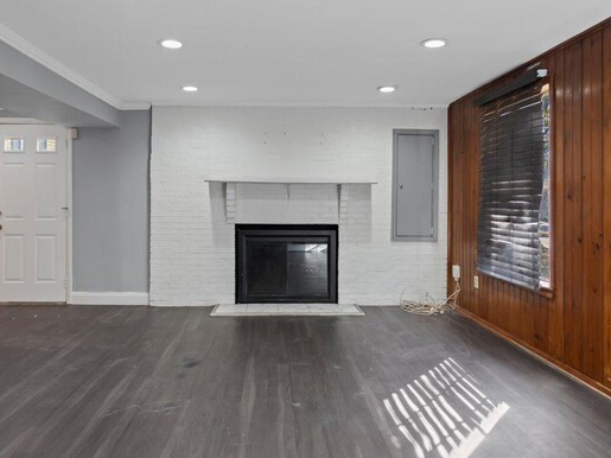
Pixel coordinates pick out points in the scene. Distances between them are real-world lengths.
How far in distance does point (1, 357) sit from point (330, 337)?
8.47ft

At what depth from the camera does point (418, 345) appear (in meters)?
3.67

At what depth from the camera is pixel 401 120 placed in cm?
502

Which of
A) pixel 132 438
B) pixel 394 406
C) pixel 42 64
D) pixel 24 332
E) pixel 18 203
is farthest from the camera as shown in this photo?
pixel 18 203

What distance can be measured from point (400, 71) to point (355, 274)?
228cm

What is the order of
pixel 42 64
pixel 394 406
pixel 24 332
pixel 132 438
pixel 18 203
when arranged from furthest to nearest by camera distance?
pixel 18 203, pixel 24 332, pixel 42 64, pixel 394 406, pixel 132 438

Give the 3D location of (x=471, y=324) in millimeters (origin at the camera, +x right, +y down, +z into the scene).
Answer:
(1611, 927, 4334)

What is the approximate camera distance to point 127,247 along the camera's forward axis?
493 cm

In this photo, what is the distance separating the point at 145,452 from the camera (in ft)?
6.65

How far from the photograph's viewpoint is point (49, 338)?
3.73 m

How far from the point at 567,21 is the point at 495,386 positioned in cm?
231

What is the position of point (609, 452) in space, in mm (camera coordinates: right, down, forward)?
(1405, 1035, 2092)

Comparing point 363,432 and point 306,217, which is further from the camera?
point 306,217

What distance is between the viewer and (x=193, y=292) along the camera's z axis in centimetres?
493

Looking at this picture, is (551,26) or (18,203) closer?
(551,26)

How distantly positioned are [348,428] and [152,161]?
3.71 meters

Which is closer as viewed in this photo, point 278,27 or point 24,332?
point 278,27

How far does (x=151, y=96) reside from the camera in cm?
458

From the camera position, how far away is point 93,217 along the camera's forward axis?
4.92 metres

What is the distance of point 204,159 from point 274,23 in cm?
243

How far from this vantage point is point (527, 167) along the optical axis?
3.49m

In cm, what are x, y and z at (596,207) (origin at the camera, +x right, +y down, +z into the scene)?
(182, -14, 281)

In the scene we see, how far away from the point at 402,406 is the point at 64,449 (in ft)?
5.82
